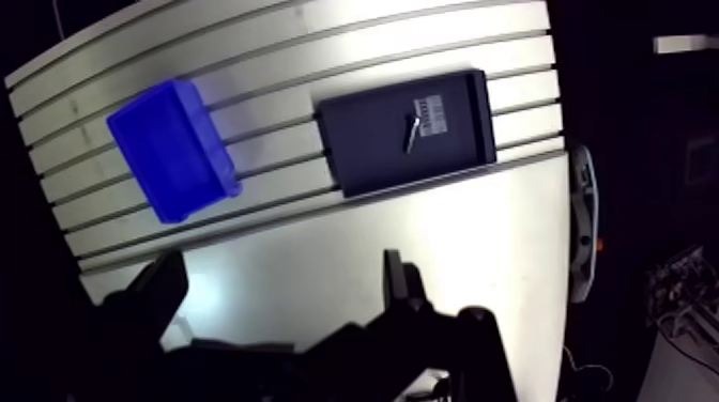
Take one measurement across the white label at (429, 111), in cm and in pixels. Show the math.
Physical size: about 5.0 cm
Endpoints: (426, 96), (434, 134)
Size in the image = sqrt((434 - 426)^2 + (134 - 96)^2) = 39 px
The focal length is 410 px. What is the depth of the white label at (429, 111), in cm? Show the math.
Distance = focal length * physical size / size in the image = 410 * 5.0 / 39 = 52.6 cm
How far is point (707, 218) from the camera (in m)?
1.767
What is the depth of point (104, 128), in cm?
49.1
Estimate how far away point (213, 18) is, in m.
0.451
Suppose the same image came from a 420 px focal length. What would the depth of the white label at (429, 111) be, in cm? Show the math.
Distance = focal length * physical size / size in the image = 420 * 5.0 / 39 = 53.8 cm
